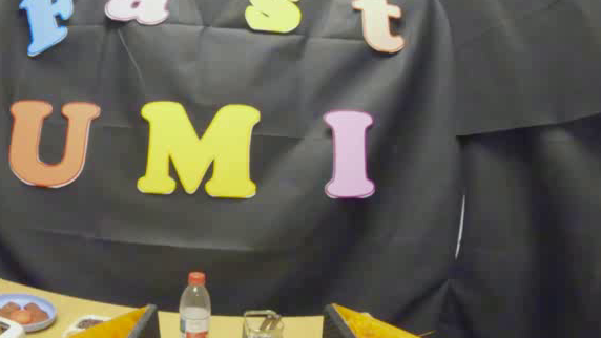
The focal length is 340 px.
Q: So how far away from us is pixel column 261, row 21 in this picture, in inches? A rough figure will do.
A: approximately 40 in
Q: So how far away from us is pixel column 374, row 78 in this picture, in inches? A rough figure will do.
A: approximately 44 in
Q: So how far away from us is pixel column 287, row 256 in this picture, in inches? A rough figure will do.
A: approximately 40 in
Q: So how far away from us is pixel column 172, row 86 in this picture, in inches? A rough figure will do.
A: approximately 38 in
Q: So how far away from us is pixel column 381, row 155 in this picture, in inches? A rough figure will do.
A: approximately 43 in
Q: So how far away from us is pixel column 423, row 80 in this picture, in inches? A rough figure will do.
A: approximately 44 in
